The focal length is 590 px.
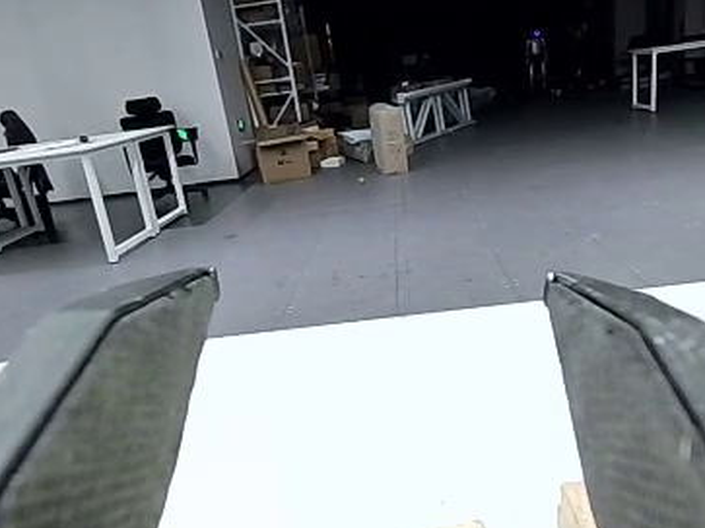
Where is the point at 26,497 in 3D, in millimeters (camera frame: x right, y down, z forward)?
(-29, 21, 55)

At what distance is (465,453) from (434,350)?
11.9cm

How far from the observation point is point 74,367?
65mm

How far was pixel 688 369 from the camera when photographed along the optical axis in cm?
5.9

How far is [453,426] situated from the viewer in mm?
339

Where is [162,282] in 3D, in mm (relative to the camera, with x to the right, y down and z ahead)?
(-28, 3, 89)

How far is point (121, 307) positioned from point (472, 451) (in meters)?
0.275

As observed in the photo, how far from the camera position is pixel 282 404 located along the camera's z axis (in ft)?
1.286

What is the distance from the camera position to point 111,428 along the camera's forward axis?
6.8cm

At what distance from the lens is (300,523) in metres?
0.288

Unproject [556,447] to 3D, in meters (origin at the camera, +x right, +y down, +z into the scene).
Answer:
(0.108, 0.097, 0.305)

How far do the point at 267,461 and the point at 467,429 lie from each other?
0.115 m

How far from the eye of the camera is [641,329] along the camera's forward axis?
66mm

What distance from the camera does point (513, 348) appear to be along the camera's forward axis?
0.411 meters

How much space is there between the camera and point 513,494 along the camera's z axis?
28.0 centimetres

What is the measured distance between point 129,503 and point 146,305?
0.024 m
